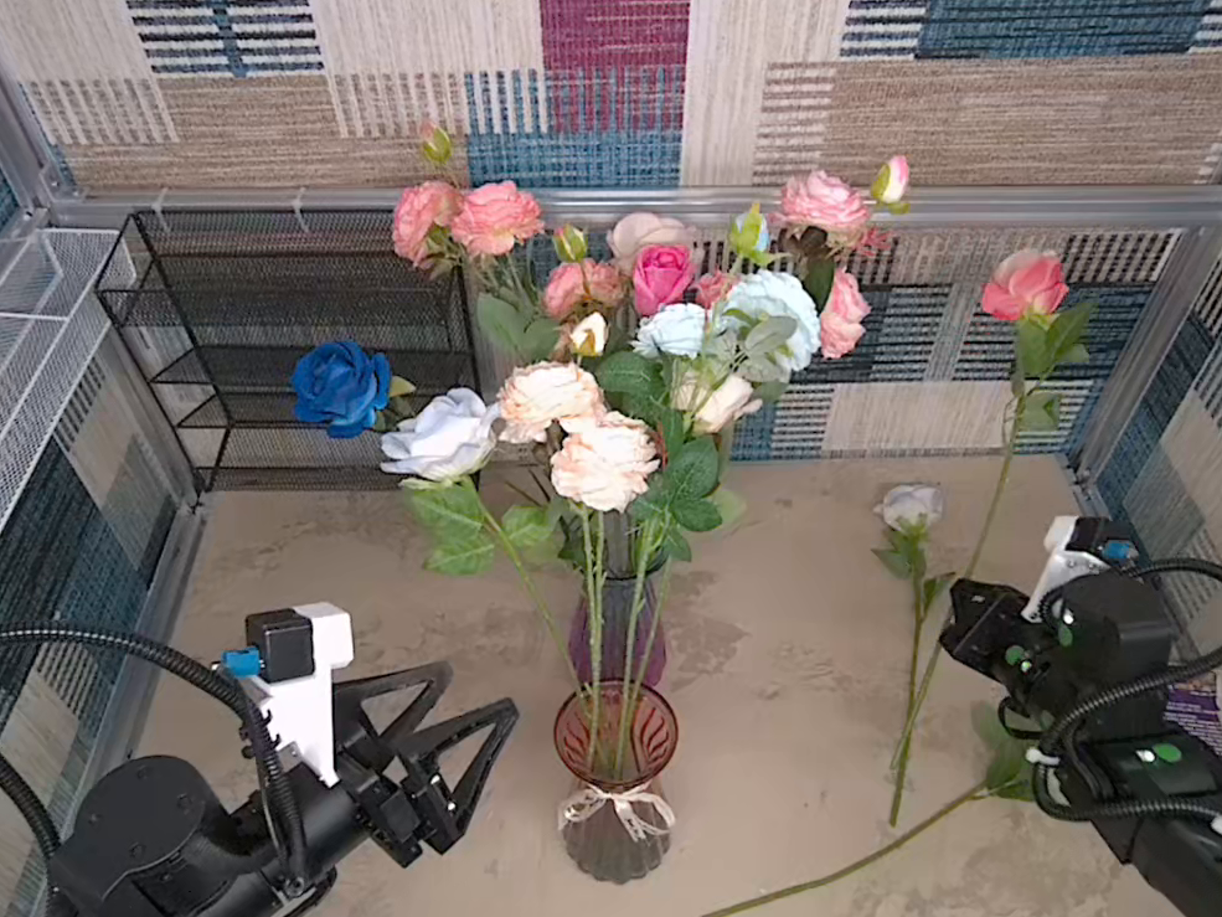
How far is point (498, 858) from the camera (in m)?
0.904
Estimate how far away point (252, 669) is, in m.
0.475
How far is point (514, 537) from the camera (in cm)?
70.1
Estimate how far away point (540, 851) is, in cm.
90.5
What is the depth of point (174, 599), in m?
1.127
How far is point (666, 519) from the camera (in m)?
0.712
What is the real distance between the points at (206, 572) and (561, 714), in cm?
58.6
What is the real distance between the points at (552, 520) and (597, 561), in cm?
4.6
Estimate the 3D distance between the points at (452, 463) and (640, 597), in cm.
18.8
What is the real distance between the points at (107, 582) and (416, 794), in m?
0.759
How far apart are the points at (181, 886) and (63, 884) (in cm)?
4.7
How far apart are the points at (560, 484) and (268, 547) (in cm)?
62.4
